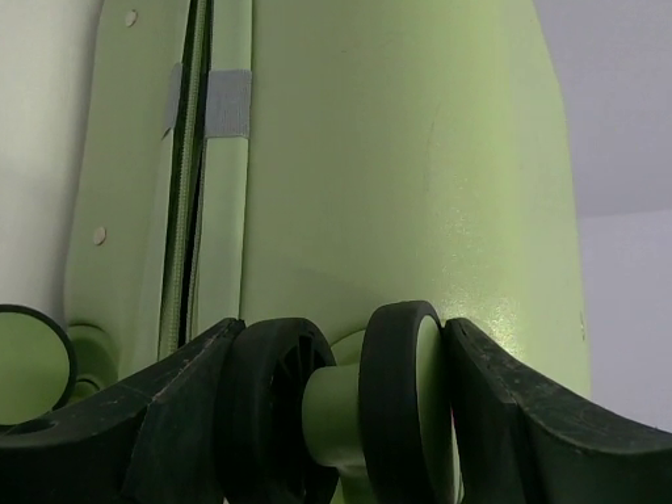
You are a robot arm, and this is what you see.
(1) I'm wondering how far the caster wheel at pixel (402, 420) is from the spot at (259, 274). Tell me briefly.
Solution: Close to 9.6 cm.
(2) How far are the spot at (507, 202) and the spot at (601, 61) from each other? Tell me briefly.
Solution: About 52.1 cm, straight-line.
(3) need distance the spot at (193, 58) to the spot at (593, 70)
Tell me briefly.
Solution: 56.8 cm
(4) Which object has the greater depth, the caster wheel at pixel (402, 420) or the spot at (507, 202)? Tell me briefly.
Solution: The spot at (507, 202) is farther.
